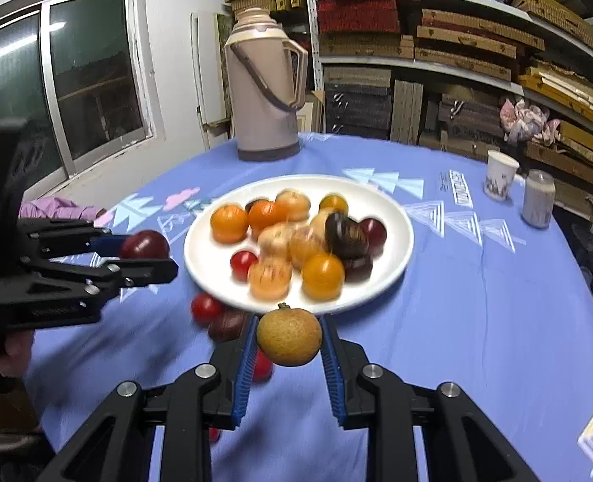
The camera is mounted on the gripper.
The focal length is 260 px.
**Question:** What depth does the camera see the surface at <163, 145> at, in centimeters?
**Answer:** 133.3 centimeters

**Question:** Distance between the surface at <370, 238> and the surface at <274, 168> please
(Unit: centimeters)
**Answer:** 34.1 centimeters

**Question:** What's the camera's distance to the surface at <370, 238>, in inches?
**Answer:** 10.2 inches

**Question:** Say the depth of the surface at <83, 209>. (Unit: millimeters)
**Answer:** 696 millimeters

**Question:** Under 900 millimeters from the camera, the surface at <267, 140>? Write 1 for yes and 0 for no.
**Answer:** 1

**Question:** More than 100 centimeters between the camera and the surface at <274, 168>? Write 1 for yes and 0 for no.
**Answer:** 0

